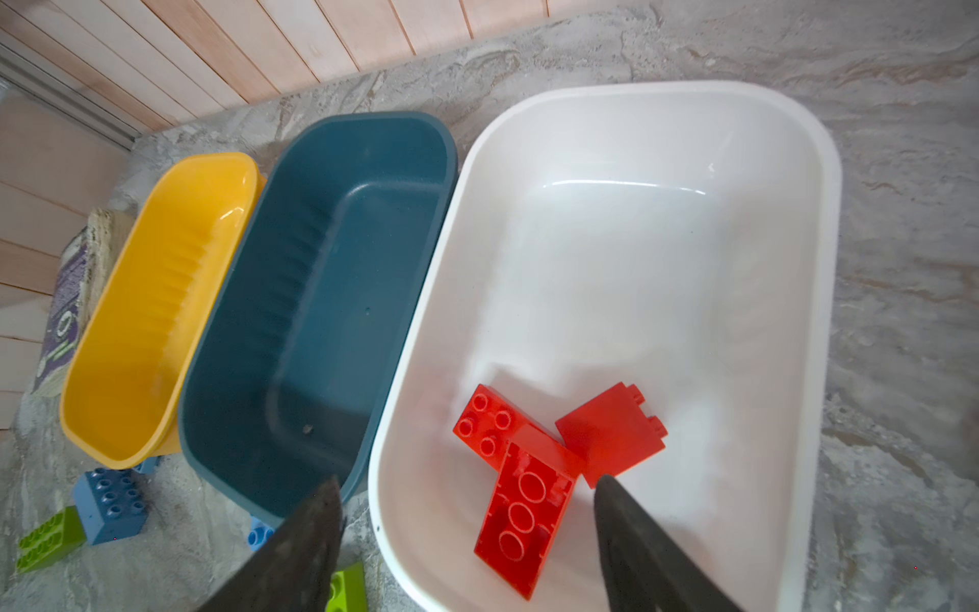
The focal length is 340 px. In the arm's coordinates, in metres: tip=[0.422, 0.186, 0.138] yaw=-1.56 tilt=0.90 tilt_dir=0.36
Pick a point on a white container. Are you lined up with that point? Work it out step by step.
White container: at (636, 91)
Where the gripper would land if it went straight down: (525, 470)
Error right in the image ≈ 0.073 m
Error up in the image ≈ 0.166 m
Image right, in the arm's axes = (cos(yaw), sin(yaw)) = (cos(-1.56), sin(-1.56)) = (0.011, -1.000)
Image up, in the arm's axes = (-sin(yaw), cos(yaw)) = (1.000, 0.011)
Move = error right · image right + error up · image up = 0.073 · (0.011, -1.000) + 0.166 · (1.000, 0.011) = (0.167, -0.071) m
New position = tip + move = (0.422, 0.186) + (0.167, -0.071) = (0.589, 0.115) m
Distance to move = √(0.167² + (-0.071)²) = 0.181 m
Lined up (within 0.02 m)? 0.181 ≥ 0.02, so no
